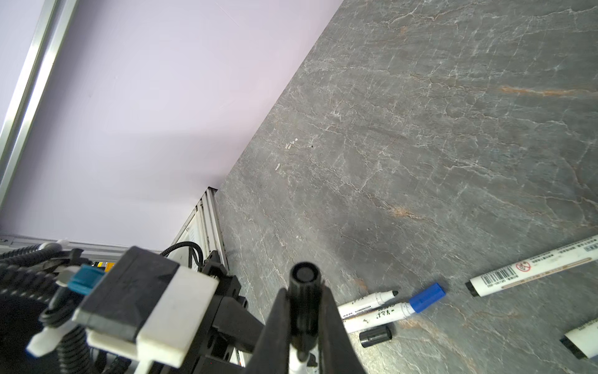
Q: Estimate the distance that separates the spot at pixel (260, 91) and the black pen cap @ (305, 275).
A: 54.3 centimeters
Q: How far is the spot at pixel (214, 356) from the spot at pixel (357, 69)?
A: 42.4 centimeters
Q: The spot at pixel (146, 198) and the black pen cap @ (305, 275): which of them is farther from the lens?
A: the spot at pixel (146, 198)
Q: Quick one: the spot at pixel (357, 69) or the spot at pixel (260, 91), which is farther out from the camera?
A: the spot at pixel (260, 91)
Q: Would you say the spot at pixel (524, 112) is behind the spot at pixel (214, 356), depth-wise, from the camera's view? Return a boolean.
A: true
